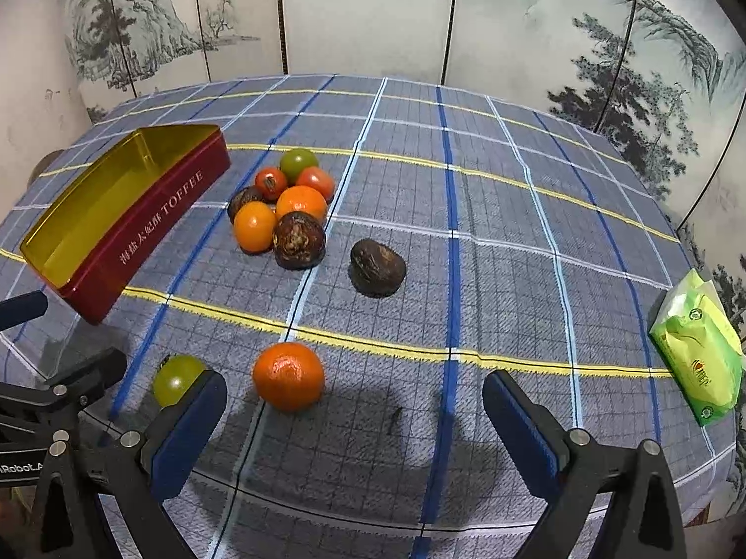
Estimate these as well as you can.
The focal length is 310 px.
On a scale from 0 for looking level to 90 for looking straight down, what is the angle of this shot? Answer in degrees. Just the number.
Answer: 53
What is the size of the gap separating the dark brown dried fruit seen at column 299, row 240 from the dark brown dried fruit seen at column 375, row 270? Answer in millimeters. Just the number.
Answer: 24
